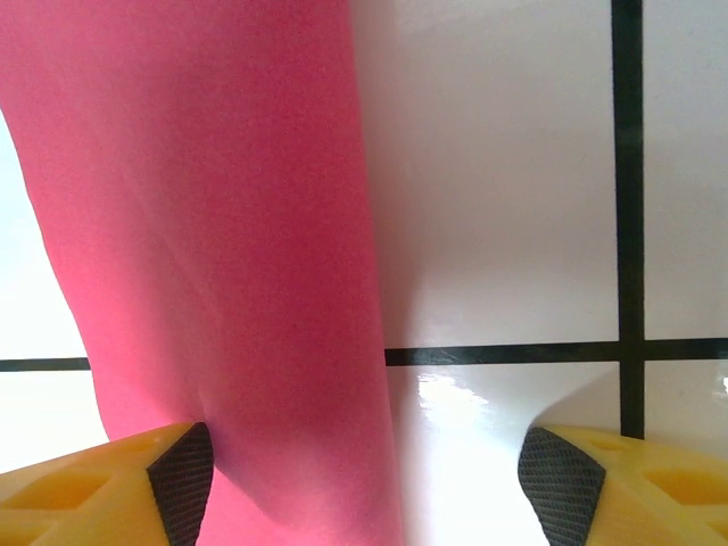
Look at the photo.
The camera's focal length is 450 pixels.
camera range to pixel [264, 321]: 8.3 centimetres.
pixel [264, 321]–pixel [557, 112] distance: 6.0 centimetres.
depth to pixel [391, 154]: 7.7 centimetres.
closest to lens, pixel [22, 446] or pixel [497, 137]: Pixel [497, 137].
